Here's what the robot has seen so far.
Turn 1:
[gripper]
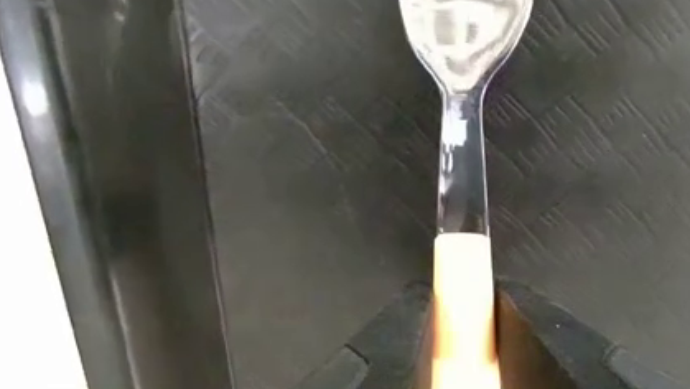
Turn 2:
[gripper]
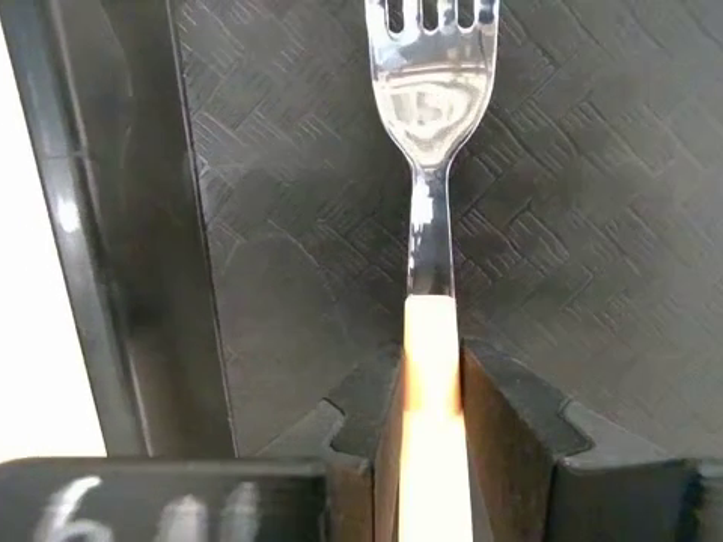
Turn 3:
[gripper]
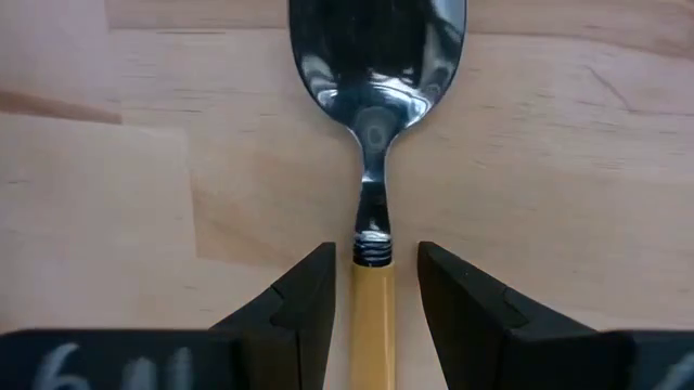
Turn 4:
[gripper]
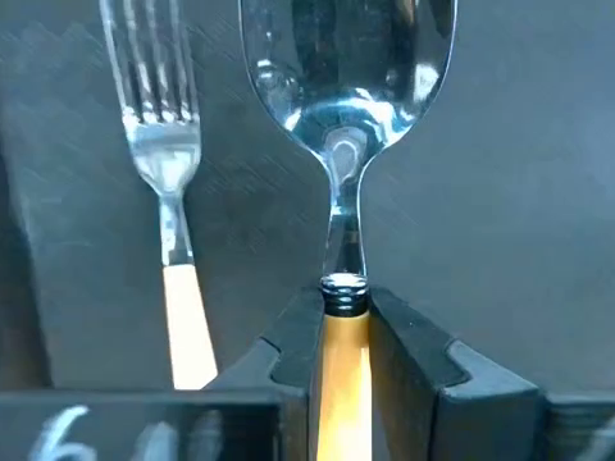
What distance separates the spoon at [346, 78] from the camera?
3.9 inches
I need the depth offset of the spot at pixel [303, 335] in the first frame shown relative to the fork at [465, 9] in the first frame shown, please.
1.5 inches
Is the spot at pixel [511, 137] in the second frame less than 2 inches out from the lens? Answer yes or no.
No
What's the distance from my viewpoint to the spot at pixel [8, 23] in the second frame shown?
3.5 inches
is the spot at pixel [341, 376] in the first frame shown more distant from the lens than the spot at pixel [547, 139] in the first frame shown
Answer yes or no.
No
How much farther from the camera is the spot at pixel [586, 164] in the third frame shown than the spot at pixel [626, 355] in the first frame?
1.1 inches
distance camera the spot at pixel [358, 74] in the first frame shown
4.0 inches
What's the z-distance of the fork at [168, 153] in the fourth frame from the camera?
5.6 inches
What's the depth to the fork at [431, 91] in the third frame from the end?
3.5 inches
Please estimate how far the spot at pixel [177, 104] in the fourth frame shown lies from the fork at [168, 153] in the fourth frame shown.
0.7 inches
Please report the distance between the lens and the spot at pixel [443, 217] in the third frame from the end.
3.8 inches
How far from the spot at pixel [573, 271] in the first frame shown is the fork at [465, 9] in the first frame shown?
2.4 inches
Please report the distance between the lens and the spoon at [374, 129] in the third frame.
3.6 inches
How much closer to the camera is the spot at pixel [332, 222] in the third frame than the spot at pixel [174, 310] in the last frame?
1.4 inches
